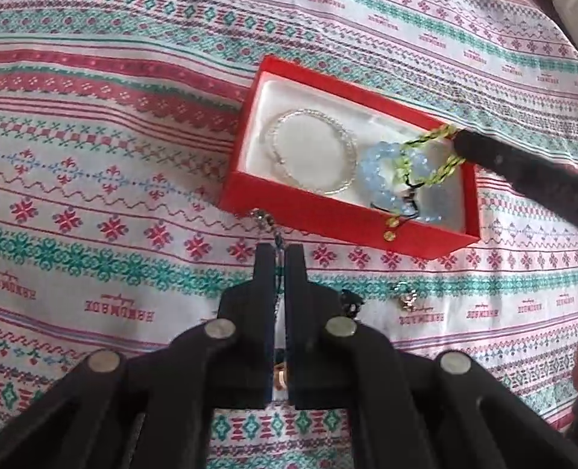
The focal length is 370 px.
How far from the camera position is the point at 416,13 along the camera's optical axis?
0.369 m

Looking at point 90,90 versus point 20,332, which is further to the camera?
point 90,90

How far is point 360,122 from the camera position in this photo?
0.256 meters

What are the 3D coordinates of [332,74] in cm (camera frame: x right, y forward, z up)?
(3.8, 29.2, 13.5)

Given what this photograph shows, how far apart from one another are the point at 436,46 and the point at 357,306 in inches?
12.88

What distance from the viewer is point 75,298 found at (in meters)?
0.185

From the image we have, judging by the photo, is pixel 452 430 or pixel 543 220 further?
pixel 543 220

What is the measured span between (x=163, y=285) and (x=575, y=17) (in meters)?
0.908

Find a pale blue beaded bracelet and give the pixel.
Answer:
(384, 170)

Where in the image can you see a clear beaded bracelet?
(310,152)

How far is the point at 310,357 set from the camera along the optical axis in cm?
8.2

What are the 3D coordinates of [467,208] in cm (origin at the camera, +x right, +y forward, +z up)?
(13.6, 26.0, 1.5)

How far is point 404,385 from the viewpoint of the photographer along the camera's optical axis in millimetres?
68

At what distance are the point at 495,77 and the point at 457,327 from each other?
33.2cm

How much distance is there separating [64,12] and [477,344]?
1.443 feet

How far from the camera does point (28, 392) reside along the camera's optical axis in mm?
162

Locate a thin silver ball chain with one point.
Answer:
(262, 219)

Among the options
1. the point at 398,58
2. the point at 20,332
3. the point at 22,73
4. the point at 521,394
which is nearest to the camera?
the point at 20,332

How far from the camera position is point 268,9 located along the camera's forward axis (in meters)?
0.295

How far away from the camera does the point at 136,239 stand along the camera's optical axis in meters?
0.206
